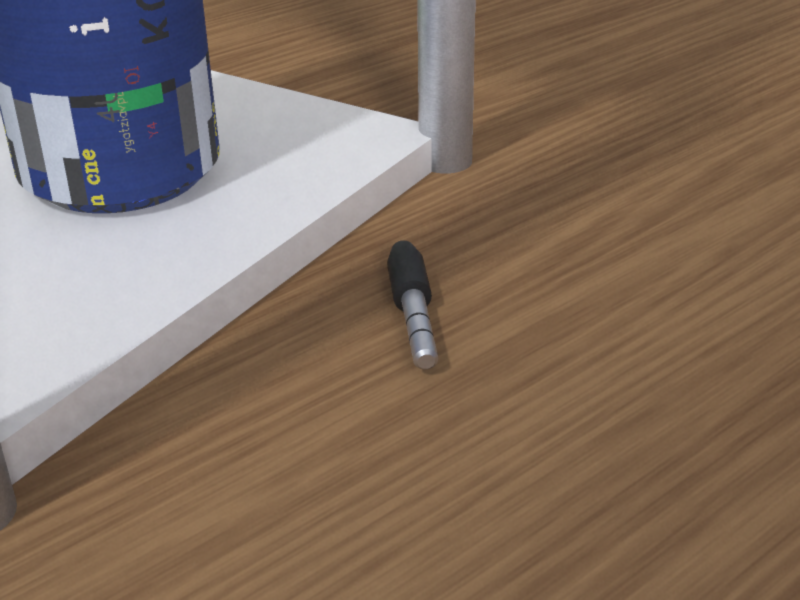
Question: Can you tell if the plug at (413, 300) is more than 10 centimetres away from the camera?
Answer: Yep

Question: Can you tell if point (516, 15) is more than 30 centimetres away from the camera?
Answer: Yep

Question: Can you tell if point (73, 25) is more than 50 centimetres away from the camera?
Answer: Nope

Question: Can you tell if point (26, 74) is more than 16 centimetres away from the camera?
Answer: Yep

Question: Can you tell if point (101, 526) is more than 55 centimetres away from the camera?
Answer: Nope

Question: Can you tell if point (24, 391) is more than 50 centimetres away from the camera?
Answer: Nope

